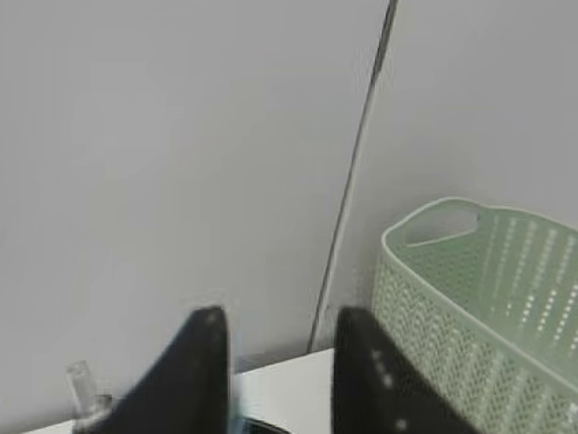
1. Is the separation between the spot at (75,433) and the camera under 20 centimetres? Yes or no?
No.
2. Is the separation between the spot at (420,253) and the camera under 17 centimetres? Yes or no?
No.
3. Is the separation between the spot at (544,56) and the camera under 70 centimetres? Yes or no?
Yes.
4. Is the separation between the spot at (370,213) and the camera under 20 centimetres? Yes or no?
No.
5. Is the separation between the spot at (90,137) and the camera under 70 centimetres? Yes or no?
Yes.
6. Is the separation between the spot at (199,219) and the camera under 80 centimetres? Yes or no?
Yes.
